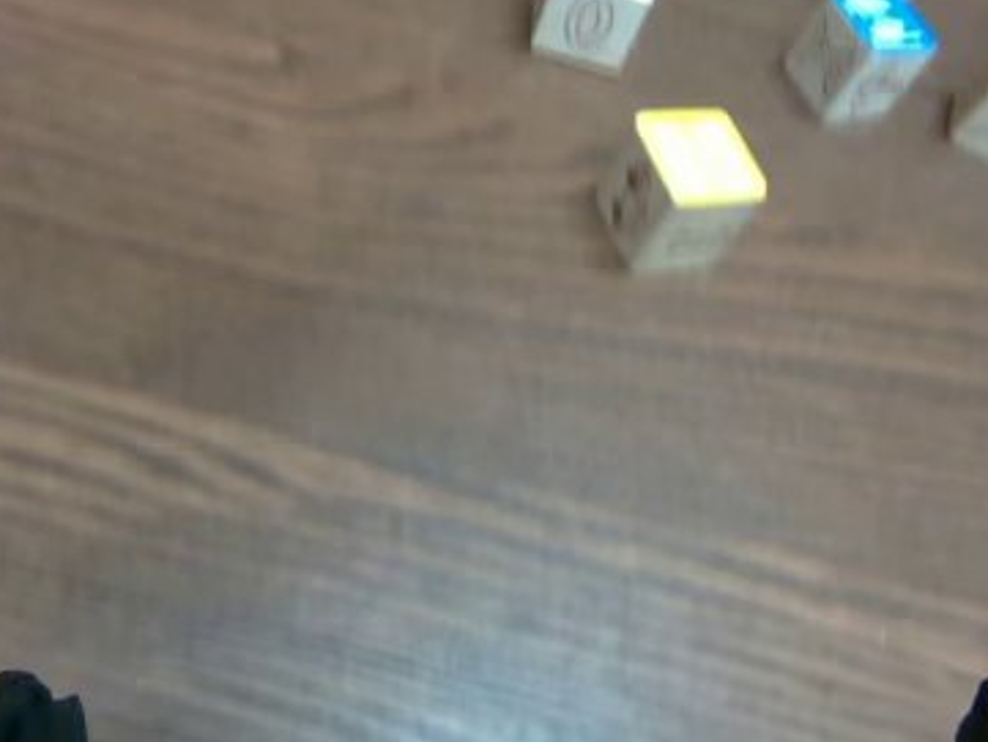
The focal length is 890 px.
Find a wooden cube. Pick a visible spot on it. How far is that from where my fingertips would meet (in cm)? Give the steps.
Where the fingertips would meet: at (483, 729), depth: about 9.5 cm
Wooden cube: at (685, 182), depth: about 22.6 cm
Forward = object depth - fingertip depth = 22.6 - 9.5 = 13.1 cm
Right of the fingertips: about 5.0 cm
Down from the fingertips: about -9.3 cm
Distance = sqrt(forward^2 + right^2 + down^2) = sqrt(13.1^2 + 5.0^2 + (-9.3)^2) = 16.8 cm
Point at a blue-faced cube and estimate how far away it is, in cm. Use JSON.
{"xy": [866, 45], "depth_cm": 28.2}
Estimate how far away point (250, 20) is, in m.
0.26
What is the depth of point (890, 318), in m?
0.27
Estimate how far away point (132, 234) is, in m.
0.21
